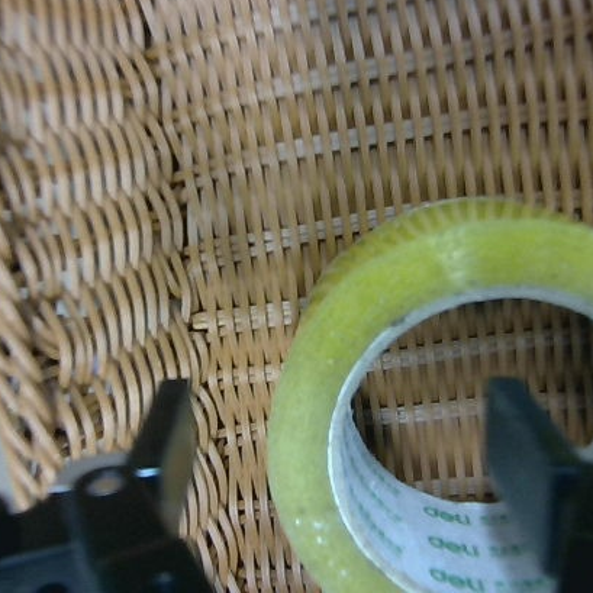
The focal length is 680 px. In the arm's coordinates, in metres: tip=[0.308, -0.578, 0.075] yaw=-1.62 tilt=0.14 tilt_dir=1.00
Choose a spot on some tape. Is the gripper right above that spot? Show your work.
Tape: at (364, 534)
Where the gripper would land: (340, 407)
Error right in the picture ~ 0.005 m
Error up in the picture ~ -0.029 m
Picture right, in the arm's axes = (cos(yaw), sin(yaw)) = (cos(-1.62), sin(-1.62)) = (-0.049, -0.999)
Picture up, in the arm's axes = (-sin(yaw), cos(yaw)) = (0.999, -0.049)
Move = error right * picture right + error up * picture up = 0.005 * (-0.049, -0.999) + (-0.029) * (0.999, -0.049) = (-0.029, -0.004) m
Goal = tip + move = (0.308, -0.578) + (-0.029, -0.004) = (0.279, -0.582) m
Length of the move = sqrt((-0.029)**2 + (-0.004)**2) = 0.029 m
Lined up (within 0.02 m)? 0.029 >= 0.02, so no
